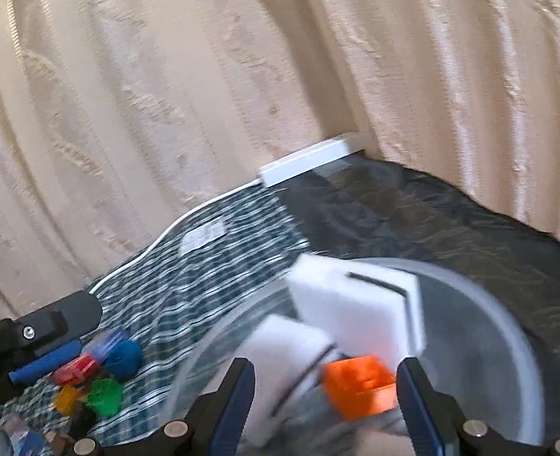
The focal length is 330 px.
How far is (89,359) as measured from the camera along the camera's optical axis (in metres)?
0.279

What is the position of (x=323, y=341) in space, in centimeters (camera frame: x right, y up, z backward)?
(2.7, -7.3, -20.1)

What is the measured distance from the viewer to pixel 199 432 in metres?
0.072

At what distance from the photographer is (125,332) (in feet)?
1.192

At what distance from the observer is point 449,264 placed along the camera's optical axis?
23.8 cm

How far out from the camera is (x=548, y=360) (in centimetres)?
13.1

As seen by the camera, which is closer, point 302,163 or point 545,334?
point 545,334

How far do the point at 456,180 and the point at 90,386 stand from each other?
25.88 inches

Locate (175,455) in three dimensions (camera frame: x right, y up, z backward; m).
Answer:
(-0.028, -0.053, -0.062)

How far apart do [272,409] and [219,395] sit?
0.339 ft

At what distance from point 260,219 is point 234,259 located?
0.294 ft

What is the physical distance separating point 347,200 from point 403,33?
31.8 centimetres

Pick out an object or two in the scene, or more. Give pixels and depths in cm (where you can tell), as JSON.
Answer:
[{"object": "clear bowl", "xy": [500, 317]}, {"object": "orange block", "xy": [359, 385], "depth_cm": 15.5}]

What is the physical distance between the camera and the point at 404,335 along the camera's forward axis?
16.1cm

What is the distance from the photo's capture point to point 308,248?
1.123ft

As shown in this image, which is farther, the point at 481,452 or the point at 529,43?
the point at 529,43

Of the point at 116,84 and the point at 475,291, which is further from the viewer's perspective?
the point at 116,84

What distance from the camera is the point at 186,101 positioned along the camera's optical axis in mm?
492
